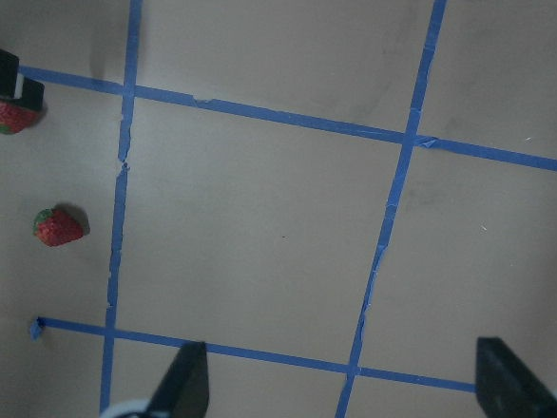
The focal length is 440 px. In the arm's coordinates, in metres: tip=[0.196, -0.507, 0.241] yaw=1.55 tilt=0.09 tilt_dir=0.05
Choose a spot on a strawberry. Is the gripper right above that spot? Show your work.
Strawberry: at (55, 228)
Going straight down, the gripper lands at: (319, 203)
Error right in the picture ~ -0.226 m
Error up in the picture ~ -0.010 m
Picture right, in the arm's axes = (cos(yaw), sin(yaw)) = (cos(1.55), sin(1.55)) = (0.021, 1.000)
Picture up, in the arm's axes = (-sin(yaw), cos(yaw)) = (-1.000, 0.021)
Move = error right * picture right + error up * picture up = -0.226 * (0.021, 1.000) + (-0.010) * (-1.000, 0.021) = (0.005, -0.226) m
Goal = tip + move = (0.196, -0.507) + (0.005, -0.226) = (0.201, -0.733) m
Length of the move = sqrt(0.005**2 + (-0.226)**2) = 0.226 m
Lined up (within 0.02 m)? 0.226 >= 0.02, so no
